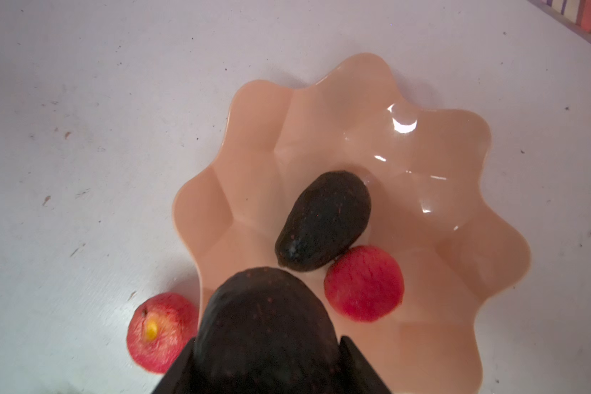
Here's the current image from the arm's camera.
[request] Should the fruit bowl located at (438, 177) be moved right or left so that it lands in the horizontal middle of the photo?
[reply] left
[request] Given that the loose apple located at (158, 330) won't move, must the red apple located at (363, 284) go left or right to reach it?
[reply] left
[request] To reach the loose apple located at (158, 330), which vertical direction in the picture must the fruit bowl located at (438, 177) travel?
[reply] down
